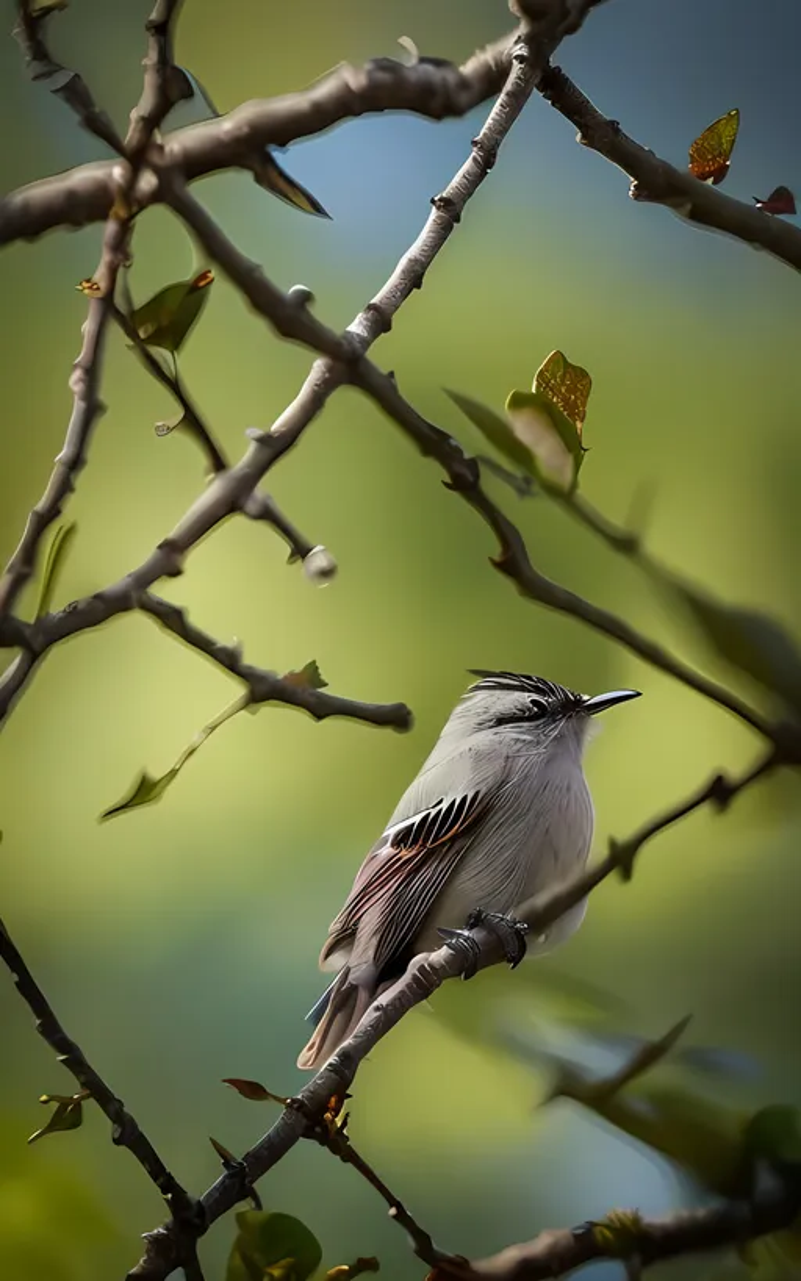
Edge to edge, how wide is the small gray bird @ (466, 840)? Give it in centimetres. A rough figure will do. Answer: Approximately 5 centimetres.
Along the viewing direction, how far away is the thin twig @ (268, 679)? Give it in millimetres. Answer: The camera is 482 millimetres from the thin twig @ (268, 679).
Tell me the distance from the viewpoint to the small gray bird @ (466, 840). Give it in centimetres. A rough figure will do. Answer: Approximately 49 centimetres.
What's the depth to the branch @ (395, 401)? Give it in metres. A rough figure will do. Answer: Depth: 0.46 metres.
